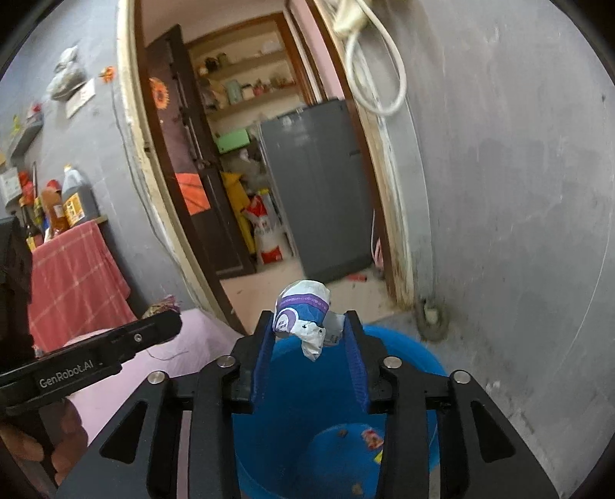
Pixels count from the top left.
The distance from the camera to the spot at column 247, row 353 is 8.3 centimeters.
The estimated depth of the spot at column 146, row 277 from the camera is 70.9 centimeters.
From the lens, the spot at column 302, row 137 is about 94.1 centimeters away.
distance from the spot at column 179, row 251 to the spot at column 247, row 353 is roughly 73.7 centimeters
